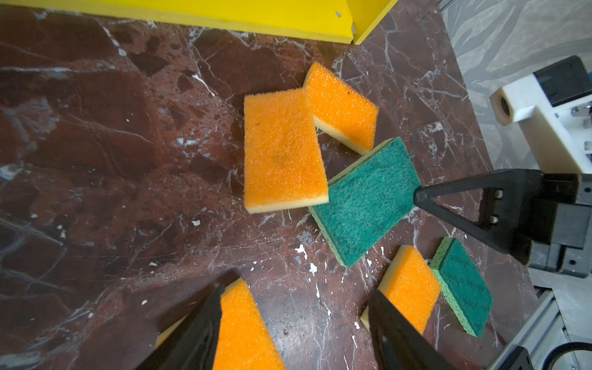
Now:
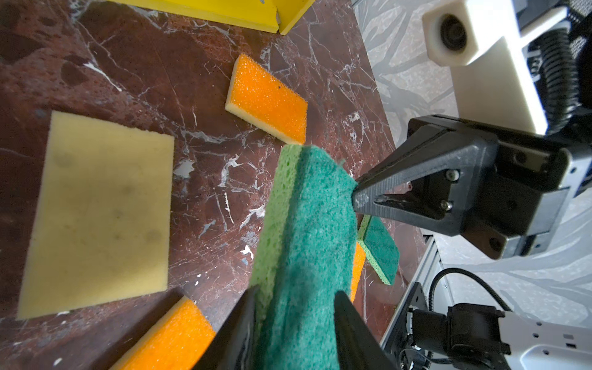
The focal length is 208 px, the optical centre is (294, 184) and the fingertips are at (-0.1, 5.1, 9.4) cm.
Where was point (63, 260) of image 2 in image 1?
[159, 222]
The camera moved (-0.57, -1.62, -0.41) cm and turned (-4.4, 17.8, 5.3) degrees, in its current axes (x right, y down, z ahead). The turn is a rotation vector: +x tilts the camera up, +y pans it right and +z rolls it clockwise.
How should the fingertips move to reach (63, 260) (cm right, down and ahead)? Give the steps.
Match in image 1: (159, 222)
Lens distortion: small, but non-square pixels can throw off triangulation
Depth ≈ 13.0 cm
Right of the camera ≈ -14.5 cm
Down from the camera ≈ 4.5 cm
From the fingertips = (right, down, depth) - fingertips = (-14.5, 4.5, 13.0) - (-0.1, 5.1, 9.4) = (-14.4, -0.6, 3.6) cm
Between the fingers? no
